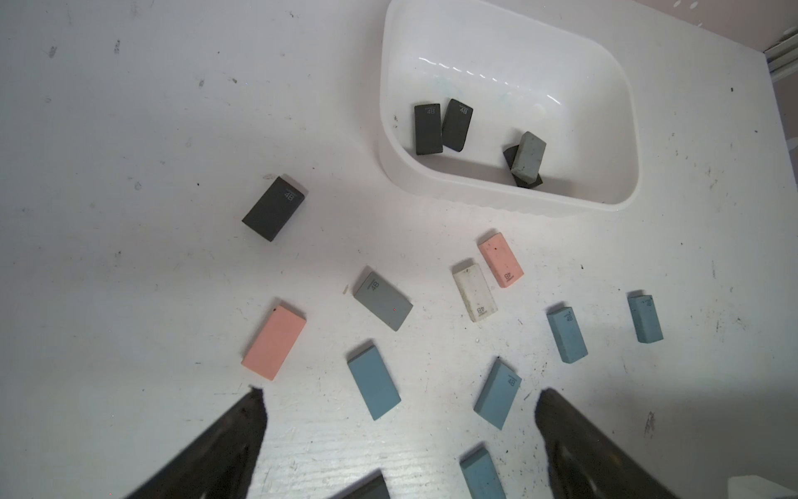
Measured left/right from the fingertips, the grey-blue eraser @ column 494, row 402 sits 8.3 centimetres right.
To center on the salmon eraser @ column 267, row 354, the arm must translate left.
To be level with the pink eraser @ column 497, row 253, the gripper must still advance 16.9 centimetres.
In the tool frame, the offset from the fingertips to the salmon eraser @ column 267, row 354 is 9.3 centimetres left, 6.9 centimetres down and 8.4 centimetres forward.
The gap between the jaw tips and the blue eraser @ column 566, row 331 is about 23.9 centimetres.
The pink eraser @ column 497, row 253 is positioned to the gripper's right.
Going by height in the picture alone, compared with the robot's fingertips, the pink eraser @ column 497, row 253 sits higher.
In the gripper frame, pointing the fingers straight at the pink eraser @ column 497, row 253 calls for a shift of 9.4 centimetres right and 3.9 centimetres down.
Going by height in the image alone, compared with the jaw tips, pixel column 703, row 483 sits lower.
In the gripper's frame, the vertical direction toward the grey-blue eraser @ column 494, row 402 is down.
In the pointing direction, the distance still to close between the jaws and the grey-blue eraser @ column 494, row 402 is 9.3 centimetres.
